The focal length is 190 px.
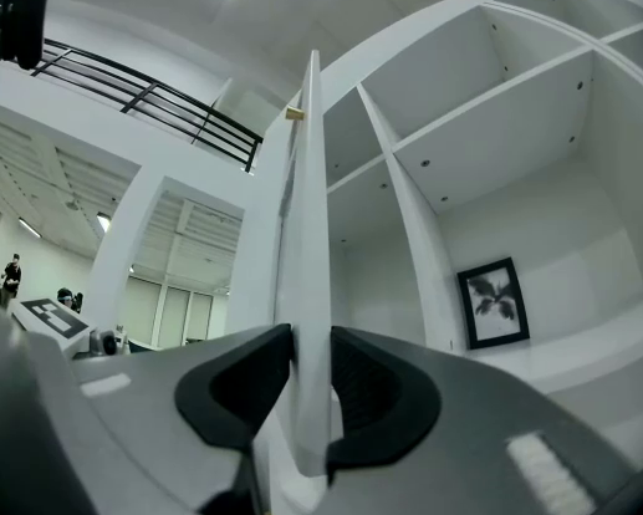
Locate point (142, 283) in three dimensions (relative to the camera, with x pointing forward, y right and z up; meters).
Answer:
(4.318, -5.403, -0.939)

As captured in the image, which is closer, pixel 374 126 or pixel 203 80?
pixel 374 126

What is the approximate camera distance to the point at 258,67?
2225 mm

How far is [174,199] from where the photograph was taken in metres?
1.61

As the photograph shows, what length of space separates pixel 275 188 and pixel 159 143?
3.782ft

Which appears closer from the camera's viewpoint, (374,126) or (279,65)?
(374,126)

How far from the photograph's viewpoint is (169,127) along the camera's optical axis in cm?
132.3

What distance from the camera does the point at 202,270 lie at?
12.678 feet

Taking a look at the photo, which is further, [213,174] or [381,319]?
[213,174]

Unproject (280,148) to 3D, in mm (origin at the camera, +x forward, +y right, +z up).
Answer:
(1397, -344, 920)

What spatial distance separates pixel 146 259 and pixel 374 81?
4.79 metres

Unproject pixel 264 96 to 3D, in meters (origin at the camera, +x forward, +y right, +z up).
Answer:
(2.501, -0.992, 2.832)

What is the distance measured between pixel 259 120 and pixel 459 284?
4736 mm

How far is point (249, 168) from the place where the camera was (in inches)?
76.46

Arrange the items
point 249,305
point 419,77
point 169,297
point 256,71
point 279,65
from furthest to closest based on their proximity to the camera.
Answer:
1. point 169,297
2. point 279,65
3. point 256,71
4. point 249,305
5. point 419,77

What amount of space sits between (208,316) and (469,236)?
719.9 centimetres

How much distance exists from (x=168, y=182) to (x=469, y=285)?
6.187 ft

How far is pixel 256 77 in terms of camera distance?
7.272 feet

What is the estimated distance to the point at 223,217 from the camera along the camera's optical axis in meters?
2.06

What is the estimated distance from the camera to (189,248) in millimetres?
2697

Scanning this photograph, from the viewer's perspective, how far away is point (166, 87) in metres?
1.22

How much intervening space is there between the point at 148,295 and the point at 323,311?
22.673 ft

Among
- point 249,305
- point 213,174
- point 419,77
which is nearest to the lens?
point 419,77
